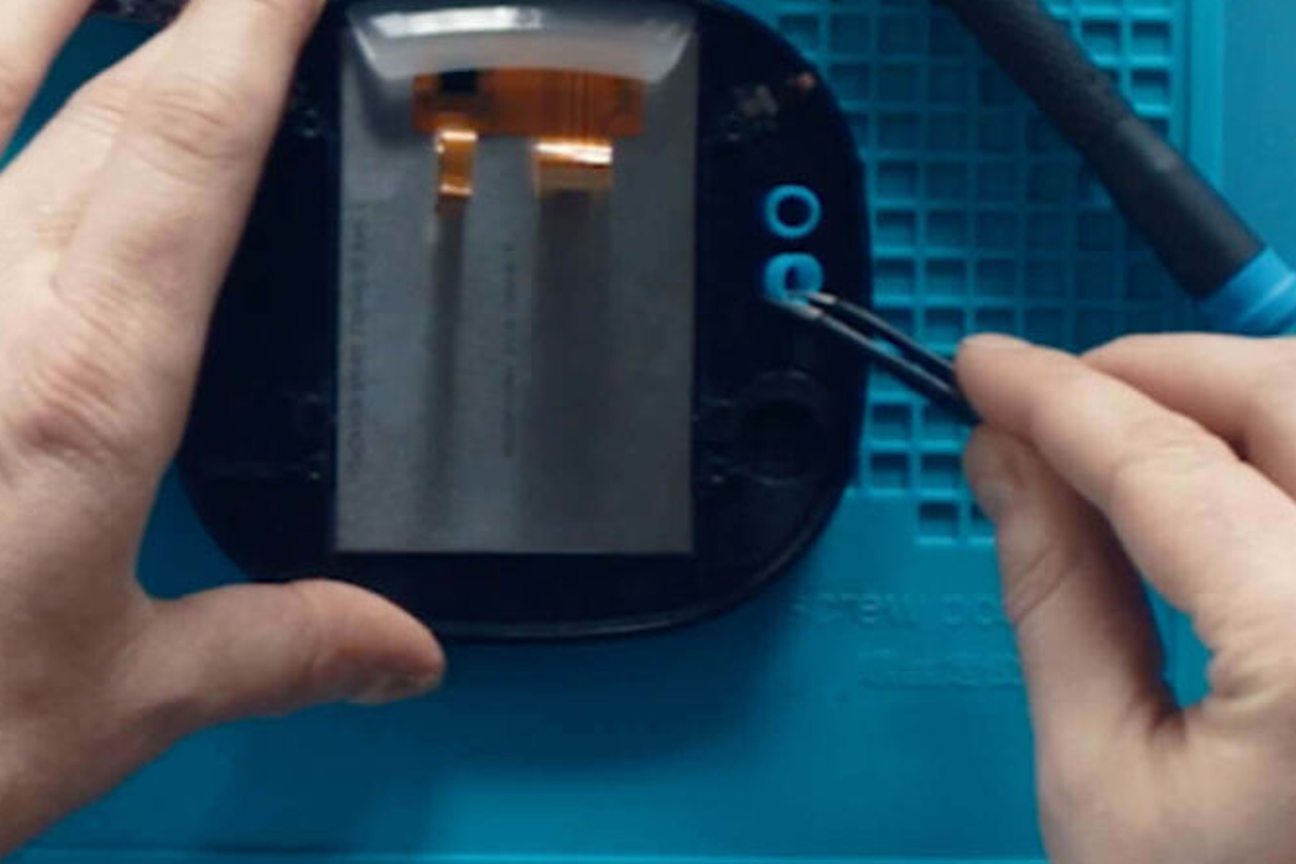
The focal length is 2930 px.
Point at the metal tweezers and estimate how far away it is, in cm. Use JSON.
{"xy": [882, 345], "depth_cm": 46.5}
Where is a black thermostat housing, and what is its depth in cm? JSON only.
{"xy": [540, 314], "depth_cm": 46.0}
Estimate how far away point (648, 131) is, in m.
0.461
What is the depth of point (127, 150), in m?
0.415
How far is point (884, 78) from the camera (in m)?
0.475
